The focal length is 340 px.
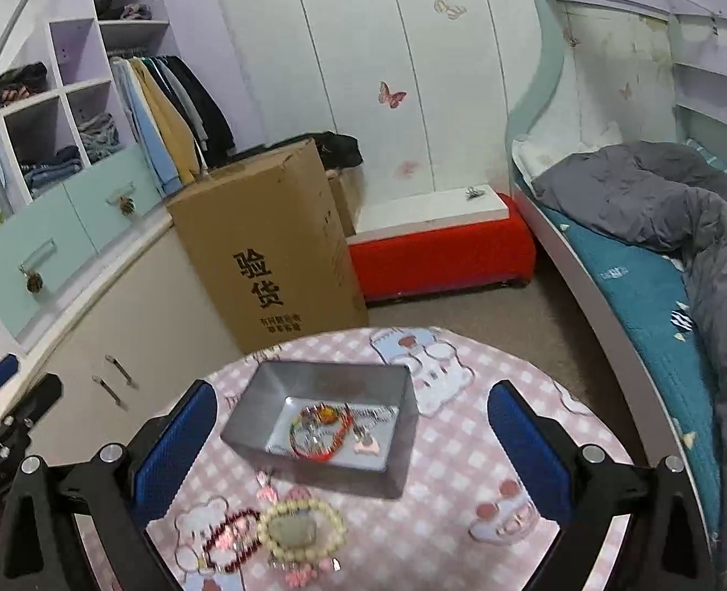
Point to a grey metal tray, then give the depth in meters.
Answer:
(401, 414), 0.234 meters

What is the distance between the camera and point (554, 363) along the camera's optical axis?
1.056 meters

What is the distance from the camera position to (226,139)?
123.5 cm

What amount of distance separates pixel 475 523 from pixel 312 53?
5.166 ft

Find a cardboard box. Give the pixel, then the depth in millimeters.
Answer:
(271,256), 976 millimeters

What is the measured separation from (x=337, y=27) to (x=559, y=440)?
1.553 meters

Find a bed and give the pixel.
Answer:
(679, 239)

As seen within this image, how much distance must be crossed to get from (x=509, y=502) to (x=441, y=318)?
3.986 feet

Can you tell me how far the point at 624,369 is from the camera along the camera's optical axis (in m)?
0.621

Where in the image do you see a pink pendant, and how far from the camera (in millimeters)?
(367,444), 279 millimeters

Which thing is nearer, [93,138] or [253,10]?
[93,138]

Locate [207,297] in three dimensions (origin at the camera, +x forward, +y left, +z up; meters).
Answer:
(1.093, 0.546, -0.007)

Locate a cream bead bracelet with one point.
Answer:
(302, 534)

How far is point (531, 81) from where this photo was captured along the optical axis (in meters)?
1.138

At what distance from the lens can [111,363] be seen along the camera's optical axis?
0.656 meters

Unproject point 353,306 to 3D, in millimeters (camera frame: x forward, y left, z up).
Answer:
(1232, 35, -40)

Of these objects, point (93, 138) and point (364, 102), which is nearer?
point (93, 138)

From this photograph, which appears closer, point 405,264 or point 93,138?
point 93,138

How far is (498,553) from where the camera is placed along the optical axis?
0.176m

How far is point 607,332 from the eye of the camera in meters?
0.722

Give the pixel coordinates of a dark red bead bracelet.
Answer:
(230, 536)

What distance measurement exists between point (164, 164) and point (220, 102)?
492mm

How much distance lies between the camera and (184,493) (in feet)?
0.874
